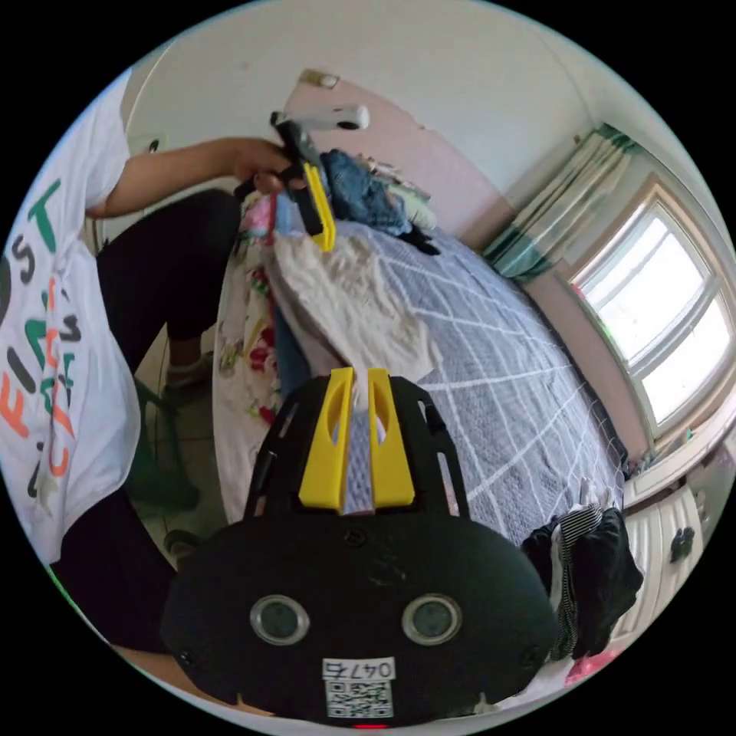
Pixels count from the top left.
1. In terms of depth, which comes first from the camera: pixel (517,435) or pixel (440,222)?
pixel (517,435)
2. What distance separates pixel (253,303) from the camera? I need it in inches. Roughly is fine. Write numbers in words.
ten inches
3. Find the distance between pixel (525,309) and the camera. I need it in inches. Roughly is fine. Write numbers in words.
fifty-one inches
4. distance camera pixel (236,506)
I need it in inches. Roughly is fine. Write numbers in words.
six inches
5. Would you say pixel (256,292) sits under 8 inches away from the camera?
nope
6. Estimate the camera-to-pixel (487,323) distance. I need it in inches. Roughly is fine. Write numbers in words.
twenty-six inches
